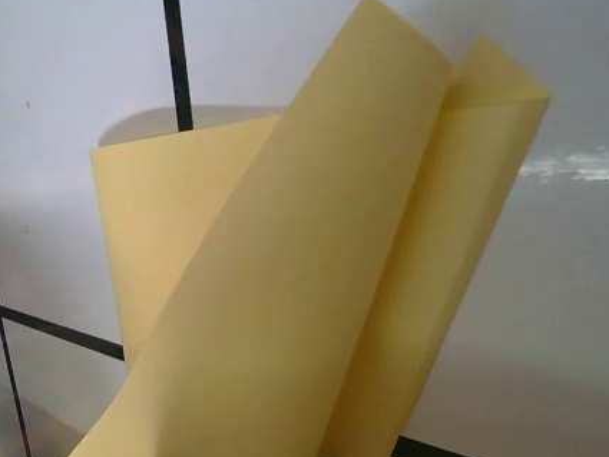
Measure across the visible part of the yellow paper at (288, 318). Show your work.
Actual span: about 2.7 cm
Opposite edges: (180, 277), (354, 343)
Span in the image = sqrt((354 - 180)^2 + (343 - 277)^2) = 186 px
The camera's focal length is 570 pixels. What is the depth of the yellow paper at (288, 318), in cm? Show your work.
Depth = focal length * actual span / span in the image = 570 * 2.7 / 186 = 8.3 cm
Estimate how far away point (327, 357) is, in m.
0.076
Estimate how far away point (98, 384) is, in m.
0.142
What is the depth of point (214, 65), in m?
0.088
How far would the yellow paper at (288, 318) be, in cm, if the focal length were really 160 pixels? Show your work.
Depth = focal length * actual span / span in the image = 160 * 2.7 / 186 = 2.3 cm
